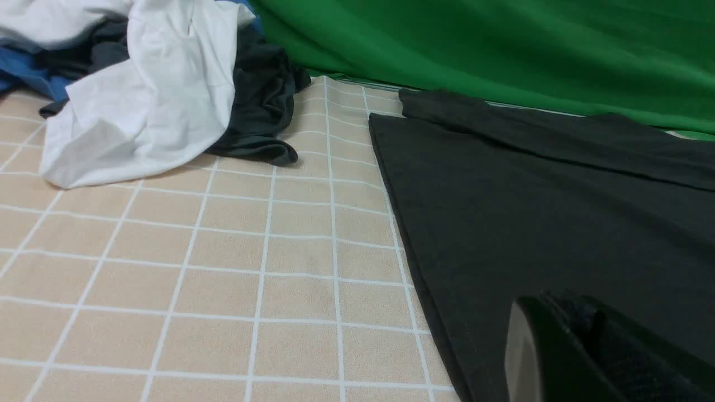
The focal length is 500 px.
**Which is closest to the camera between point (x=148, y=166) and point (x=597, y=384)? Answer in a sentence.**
That's point (x=597, y=384).

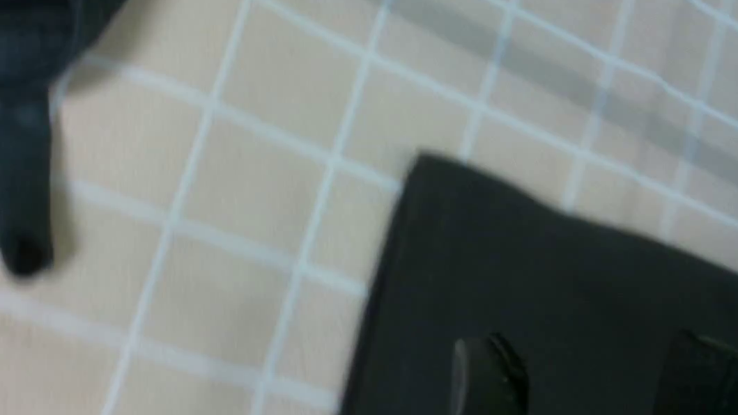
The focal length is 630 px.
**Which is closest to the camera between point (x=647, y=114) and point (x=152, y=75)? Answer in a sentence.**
That's point (x=152, y=75).

